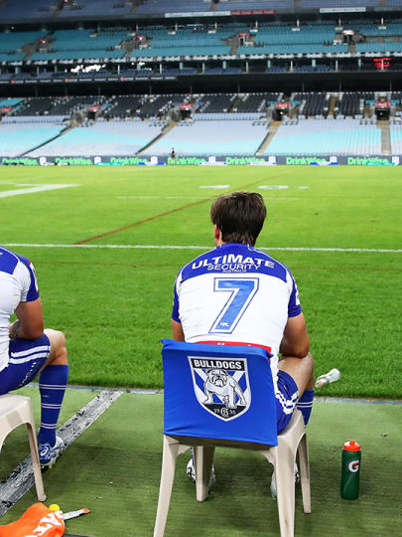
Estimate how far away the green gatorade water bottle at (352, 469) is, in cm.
349.4
